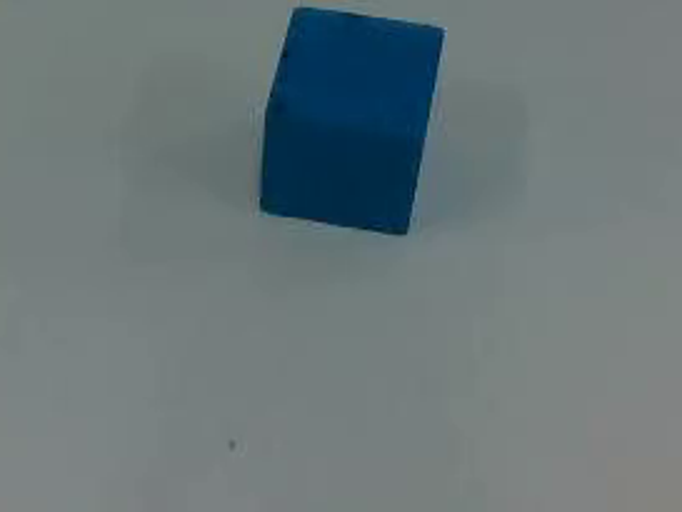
**Depth estimate for the blue block at [353, 121], please.
1: 46.3 cm 2: 82.4 cm**
1

**Depth estimate for the spot at [128, 493], please.
1: 181.2 cm 2: 69.8 cm 3: 43.3 cm 4: 112.5 cm**
3

**Depth estimate for the spot at [420, 373], please.
1: 222.6 cm 2: 46.8 cm 3: 132.4 cm 4: 78.7 cm**
2

**Depth estimate for the spot at [211, 168], please.
1: 87.2 cm 2: 51.3 cm**
2

**Depth estimate for the spot at [278, 320], please.
1: 82.7 cm 2: 47.6 cm 3: 250.4 cm 4: 143.9 cm**
2

**Depth estimate for the spot at [390, 238], please.
1: 78.9 cm 2: 124.6 cm 3: 50.0 cm**
3

**Depth of the spot at [663, 318] from the viewer?
1: 23.1 cm 2: 10.9 cm 3: 48.8 cm 4: 5.2 cm**
3

